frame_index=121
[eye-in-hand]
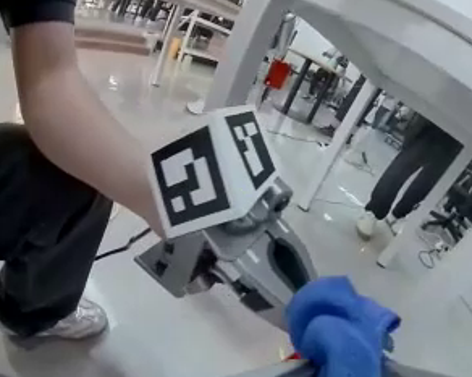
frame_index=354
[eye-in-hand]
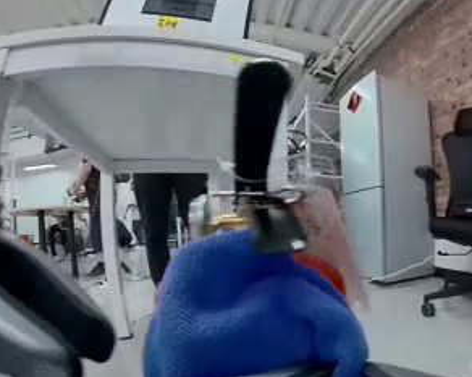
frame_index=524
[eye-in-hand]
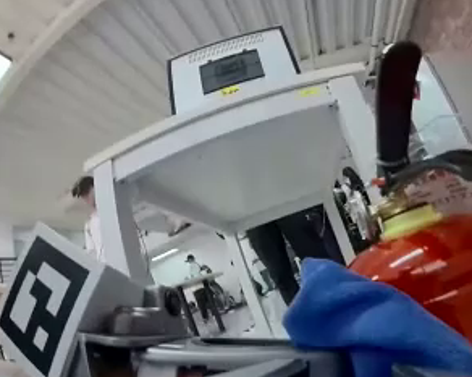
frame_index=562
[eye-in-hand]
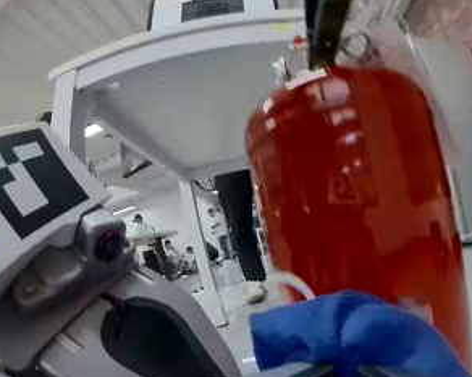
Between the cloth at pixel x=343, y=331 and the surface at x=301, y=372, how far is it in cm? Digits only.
2.5

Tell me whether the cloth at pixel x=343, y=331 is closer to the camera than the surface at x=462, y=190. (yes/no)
yes

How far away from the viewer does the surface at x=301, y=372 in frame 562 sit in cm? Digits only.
7.8

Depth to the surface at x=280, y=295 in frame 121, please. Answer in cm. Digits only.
17.3

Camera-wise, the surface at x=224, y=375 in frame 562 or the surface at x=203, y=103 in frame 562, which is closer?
surface at x=224, y=375 in frame 562

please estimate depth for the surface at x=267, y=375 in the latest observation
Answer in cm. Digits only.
7.8

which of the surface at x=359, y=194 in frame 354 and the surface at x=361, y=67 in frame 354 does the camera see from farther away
surface at x=361, y=67 in frame 354

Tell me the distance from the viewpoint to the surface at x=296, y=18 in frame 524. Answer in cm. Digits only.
253.1

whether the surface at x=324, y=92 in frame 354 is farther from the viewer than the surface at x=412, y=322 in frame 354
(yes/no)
yes

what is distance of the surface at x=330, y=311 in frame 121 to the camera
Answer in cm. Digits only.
8.8

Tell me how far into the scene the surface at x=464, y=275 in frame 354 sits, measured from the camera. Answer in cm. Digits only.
103.4

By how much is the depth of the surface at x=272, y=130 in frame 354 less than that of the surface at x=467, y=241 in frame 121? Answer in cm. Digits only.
11.2

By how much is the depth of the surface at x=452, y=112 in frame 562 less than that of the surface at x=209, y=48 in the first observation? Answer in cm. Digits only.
316.7

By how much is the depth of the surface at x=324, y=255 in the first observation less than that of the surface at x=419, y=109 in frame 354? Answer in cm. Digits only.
54.1

